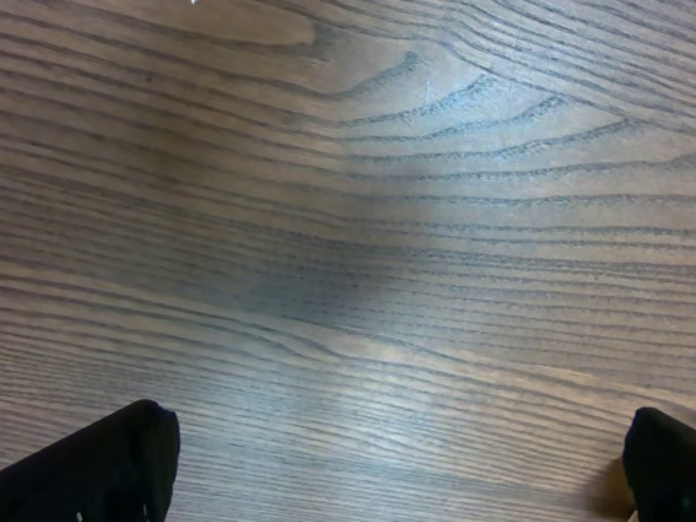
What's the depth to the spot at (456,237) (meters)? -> Maybe 0.203 m.
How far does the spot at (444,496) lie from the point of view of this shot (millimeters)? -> The camera is 248 mm from the spot at (444,496).
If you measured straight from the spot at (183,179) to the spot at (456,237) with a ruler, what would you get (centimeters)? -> I'd say 11.5 cm.
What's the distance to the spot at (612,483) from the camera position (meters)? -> Looks like 0.246 m.
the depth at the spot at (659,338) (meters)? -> Maybe 0.217 m.
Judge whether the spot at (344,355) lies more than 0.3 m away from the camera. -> No
